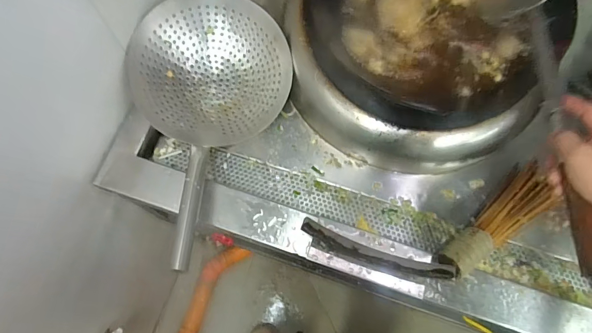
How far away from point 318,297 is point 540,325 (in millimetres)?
901

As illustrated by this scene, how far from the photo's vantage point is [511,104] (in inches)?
27.48

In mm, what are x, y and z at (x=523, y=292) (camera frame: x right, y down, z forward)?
(383, 212, 655)

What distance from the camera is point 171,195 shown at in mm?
733

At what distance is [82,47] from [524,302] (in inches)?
33.58

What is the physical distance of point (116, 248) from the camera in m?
0.895

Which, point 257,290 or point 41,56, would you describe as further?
point 257,290

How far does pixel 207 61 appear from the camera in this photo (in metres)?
0.805

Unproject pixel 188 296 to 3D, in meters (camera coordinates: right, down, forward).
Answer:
(-0.398, 0.478, 1.438)

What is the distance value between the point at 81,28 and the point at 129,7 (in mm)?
110

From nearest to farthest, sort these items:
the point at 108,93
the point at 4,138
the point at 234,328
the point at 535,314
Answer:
1. the point at 4,138
2. the point at 535,314
3. the point at 108,93
4. the point at 234,328

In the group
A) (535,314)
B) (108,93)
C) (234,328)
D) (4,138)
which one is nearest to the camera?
(4,138)

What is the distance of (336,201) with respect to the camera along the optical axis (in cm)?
75.2

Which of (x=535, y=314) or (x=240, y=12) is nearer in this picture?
(x=535, y=314)

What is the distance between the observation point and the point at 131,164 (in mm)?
724

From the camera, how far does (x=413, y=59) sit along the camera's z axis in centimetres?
67.3

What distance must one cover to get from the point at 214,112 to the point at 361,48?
1.036ft

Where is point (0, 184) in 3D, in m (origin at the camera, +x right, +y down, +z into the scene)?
(-0.433, 0.026, 0.570)

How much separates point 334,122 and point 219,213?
0.276 meters

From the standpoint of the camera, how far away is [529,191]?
2.312 feet

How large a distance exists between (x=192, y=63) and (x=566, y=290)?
820mm

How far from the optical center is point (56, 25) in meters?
0.600

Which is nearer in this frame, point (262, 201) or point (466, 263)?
point (466, 263)
